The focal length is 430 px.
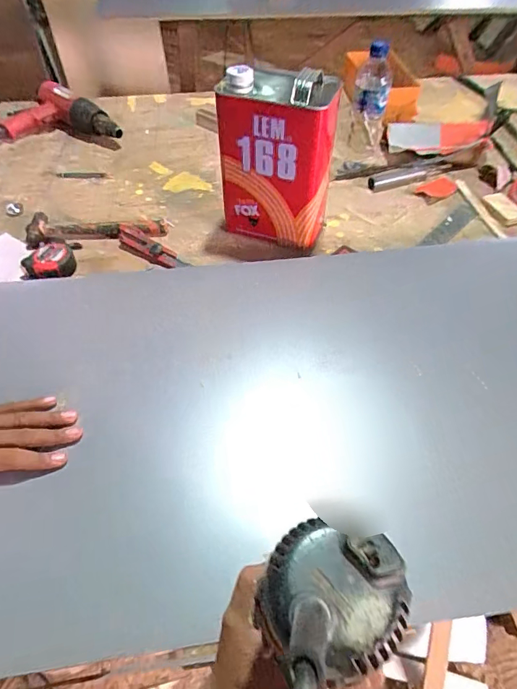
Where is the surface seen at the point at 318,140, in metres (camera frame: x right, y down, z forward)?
(0.086, -0.293, 0.623)

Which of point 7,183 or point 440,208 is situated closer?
point 440,208

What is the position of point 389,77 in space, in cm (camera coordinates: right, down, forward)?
(24.8, -50.4, 81.9)

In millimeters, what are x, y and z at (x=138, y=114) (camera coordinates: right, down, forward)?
(-314, -602, 1139)

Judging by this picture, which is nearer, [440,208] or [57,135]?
[440,208]

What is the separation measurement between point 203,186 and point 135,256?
25.6cm

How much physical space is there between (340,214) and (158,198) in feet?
1.19

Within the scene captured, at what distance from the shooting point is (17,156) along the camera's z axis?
0.99 m

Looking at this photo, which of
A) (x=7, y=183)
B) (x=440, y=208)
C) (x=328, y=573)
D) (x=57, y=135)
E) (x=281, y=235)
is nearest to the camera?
(x=328, y=573)

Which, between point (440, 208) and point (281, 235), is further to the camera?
point (440, 208)

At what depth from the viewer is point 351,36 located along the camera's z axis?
2.29 metres

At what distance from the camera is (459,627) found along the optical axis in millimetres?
1113

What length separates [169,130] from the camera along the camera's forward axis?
43.42 inches

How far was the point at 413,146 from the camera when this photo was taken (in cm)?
95.8

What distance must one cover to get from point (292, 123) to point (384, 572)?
56.1 cm

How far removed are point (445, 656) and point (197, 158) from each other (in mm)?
1347

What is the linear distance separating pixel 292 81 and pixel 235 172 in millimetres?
150

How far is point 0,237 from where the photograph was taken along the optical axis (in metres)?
0.78

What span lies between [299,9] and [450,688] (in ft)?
8.51

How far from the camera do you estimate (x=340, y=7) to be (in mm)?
2013

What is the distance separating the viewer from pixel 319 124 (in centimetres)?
60.9

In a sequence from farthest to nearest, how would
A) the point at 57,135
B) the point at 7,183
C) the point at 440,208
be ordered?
the point at 57,135 > the point at 7,183 > the point at 440,208

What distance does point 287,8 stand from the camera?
200.8 centimetres
